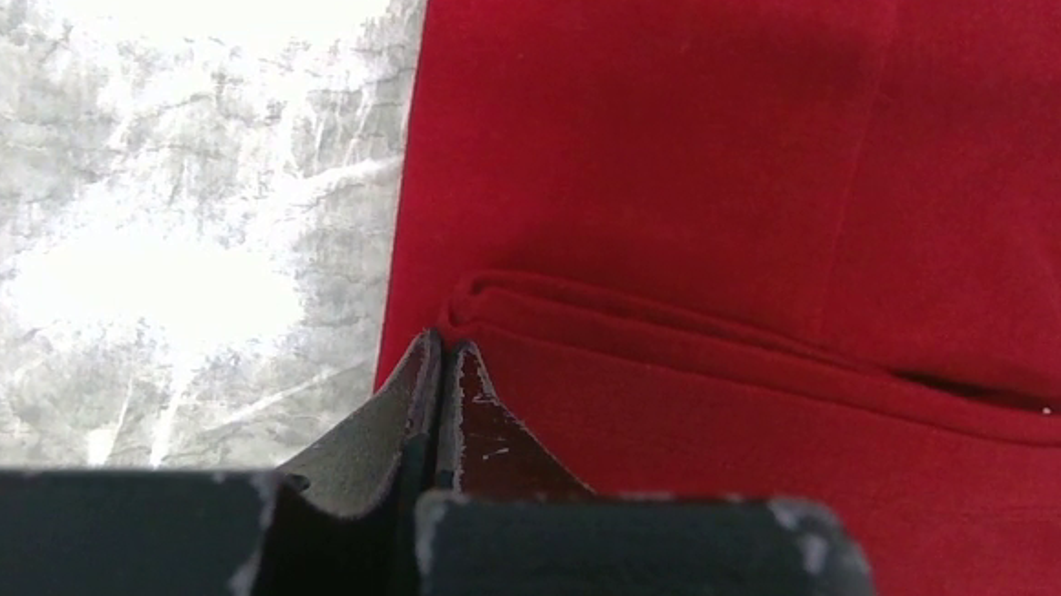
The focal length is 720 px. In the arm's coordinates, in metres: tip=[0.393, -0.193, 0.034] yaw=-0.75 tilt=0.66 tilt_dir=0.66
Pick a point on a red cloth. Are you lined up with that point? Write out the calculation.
Red cloth: at (743, 74)
Spot straight below the gripper: (445, 334)
Gap right in the image ≈ 0.063 m
Gap up in the image ≈ 0.057 m
Image right, in the arm's axes = (cos(yaw), sin(yaw)) = (cos(-0.75), sin(-0.75)) = (0.732, -0.682)
Image up, in the arm's axes = (-sin(yaw), cos(yaw)) = (0.682, 0.732)
Move = gap right × image right + gap up × image up = 0.063 × (0.732, -0.682) + 0.057 × (0.682, 0.732) = (0.085, -0.001) m
Target = tip + move = (0.393, -0.193) + (0.085, -0.001) = (0.478, -0.194) m
Distance to move = √(0.085² + (-0.001)²) = 0.085 m
Lined up (within 0.02 m)? 0.085 ≥ 0.02, so no
